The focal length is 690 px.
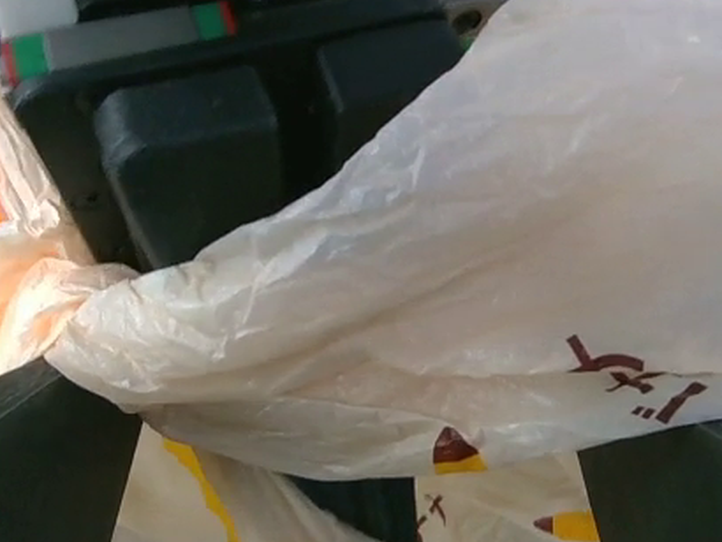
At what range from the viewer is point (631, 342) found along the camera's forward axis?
0.281ft

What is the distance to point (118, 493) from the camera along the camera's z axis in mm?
131

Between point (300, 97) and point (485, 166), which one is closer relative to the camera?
point (485, 166)

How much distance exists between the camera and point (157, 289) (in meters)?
0.092

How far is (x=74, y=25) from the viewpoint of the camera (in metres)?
0.091

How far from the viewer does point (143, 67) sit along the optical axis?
0.088 m

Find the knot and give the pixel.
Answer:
[76,308]

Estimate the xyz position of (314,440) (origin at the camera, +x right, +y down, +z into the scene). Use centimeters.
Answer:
(-0.6, 2.3, 9.6)

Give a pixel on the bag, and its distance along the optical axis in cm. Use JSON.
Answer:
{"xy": [552, 208], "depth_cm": 8.2}

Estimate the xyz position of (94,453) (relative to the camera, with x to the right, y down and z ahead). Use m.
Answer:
(-0.045, 0.031, 0.120)

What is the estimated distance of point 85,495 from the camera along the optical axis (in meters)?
0.117

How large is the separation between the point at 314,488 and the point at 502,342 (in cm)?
5.5

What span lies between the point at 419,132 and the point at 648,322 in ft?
0.121

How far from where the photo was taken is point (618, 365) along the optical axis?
86mm

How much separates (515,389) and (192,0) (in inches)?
2.72

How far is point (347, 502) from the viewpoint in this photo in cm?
12.9

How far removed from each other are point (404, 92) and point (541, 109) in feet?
0.067
